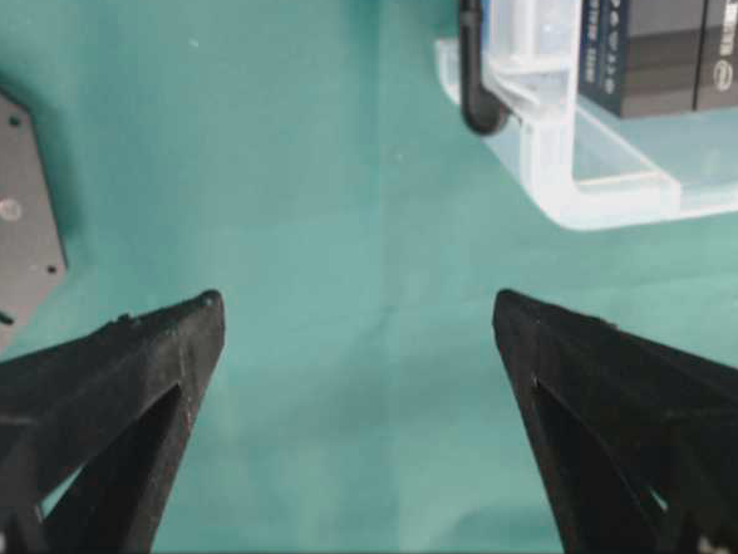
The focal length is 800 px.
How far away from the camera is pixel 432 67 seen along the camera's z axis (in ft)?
1.374

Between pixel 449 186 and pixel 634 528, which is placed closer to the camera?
pixel 634 528

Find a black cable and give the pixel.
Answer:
[475, 72]

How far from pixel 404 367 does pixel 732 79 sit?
0.256 metres

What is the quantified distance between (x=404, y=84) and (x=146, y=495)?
327mm

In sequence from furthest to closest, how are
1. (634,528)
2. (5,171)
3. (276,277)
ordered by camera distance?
1. (276,277)
2. (5,171)
3. (634,528)

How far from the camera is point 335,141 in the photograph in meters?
0.427

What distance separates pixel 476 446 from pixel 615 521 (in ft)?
1.397

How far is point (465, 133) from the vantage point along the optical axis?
43.8cm

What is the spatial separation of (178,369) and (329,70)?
11.71 inches

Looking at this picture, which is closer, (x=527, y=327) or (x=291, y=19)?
(x=527, y=327)

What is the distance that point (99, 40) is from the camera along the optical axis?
38.3 centimetres

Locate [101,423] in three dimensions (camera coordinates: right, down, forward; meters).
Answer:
(-0.036, 0.020, 0.106)

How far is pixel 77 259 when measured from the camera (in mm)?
431

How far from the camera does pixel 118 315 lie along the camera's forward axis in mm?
452

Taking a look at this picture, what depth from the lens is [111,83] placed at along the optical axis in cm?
39.3

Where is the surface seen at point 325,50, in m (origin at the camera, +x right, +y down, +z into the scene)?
(-0.022, -0.115, 0.405)

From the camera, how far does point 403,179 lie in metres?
0.444
